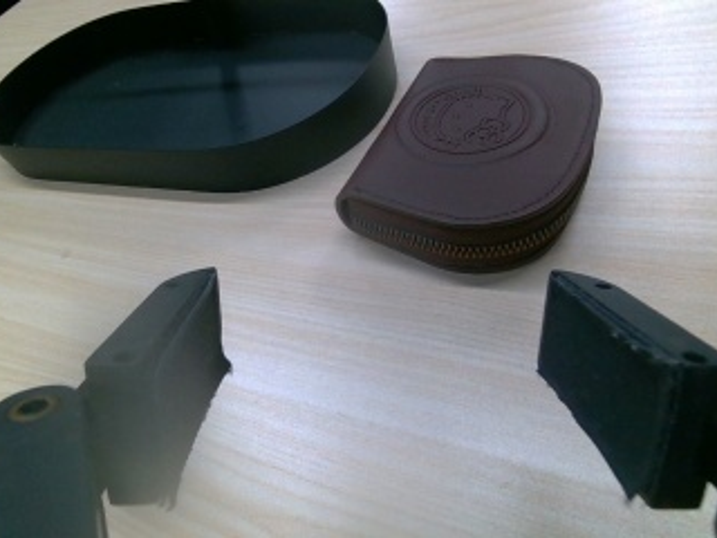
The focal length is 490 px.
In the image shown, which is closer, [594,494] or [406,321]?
[594,494]

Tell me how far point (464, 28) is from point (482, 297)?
19.0cm

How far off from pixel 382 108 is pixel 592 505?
0.198 metres

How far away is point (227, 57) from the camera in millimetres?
339

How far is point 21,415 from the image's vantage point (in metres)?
0.061

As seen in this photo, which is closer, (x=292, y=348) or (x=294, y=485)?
(x=294, y=485)

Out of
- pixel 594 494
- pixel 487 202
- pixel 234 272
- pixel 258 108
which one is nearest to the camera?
pixel 594 494

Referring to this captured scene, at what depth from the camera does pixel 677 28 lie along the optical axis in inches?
9.68

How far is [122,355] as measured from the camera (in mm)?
67

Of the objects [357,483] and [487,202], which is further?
[487,202]

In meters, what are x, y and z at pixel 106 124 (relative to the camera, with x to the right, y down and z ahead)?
(-0.173, -0.099, 0.326)

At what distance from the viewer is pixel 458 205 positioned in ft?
0.572

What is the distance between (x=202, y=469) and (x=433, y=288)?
105 mm

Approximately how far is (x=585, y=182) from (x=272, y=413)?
0.499 ft

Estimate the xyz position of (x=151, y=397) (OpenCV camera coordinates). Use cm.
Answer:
(-2.9, 1.8, 6.6)

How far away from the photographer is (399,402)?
0.164 m

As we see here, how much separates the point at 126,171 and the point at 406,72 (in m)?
0.166

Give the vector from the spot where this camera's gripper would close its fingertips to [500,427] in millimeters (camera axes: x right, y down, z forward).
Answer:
(40, 42, 40)

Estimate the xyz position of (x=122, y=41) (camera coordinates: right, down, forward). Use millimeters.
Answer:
(-189, -182, 379)

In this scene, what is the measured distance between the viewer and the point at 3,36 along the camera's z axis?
1.638 ft

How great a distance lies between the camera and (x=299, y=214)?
0.229m

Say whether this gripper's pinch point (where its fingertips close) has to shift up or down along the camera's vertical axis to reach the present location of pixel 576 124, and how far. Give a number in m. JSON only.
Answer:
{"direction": "up", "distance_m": 0.061}

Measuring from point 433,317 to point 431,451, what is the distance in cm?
4.8

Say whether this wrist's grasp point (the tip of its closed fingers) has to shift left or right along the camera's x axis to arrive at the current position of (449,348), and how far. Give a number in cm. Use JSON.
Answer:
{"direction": "right", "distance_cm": 2.8}

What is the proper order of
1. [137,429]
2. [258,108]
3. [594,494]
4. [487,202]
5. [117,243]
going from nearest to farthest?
[137,429] → [594,494] → [487,202] → [117,243] → [258,108]

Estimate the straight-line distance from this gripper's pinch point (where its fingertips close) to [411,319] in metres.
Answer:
0.072

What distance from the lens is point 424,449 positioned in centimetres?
15.3
